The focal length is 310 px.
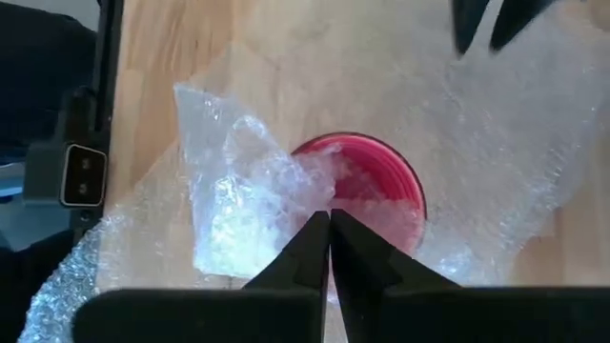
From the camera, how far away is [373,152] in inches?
7.06

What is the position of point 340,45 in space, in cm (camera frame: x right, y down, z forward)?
(3.4, -11.8, 28.5)

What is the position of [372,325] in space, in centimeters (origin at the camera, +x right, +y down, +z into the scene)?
(1.5, 3.3, 6.6)

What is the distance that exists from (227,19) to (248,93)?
72mm

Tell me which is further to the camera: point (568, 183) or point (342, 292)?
point (568, 183)

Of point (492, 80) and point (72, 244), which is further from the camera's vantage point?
point (492, 80)

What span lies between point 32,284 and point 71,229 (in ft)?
0.16

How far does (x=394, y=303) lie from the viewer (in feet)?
0.18

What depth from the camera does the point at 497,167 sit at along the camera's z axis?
0.944 ft

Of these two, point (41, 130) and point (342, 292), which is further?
point (41, 130)

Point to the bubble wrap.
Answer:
[303, 194]

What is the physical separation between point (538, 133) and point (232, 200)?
0.30m

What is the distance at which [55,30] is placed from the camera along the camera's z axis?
0.26 metres

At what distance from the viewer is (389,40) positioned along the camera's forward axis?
290 millimetres

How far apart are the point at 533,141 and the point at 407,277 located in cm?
31.2

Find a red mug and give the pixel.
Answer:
(367, 181)

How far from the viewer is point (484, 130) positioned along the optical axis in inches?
11.44

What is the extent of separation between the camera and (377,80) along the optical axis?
285mm

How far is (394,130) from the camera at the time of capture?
0.28m
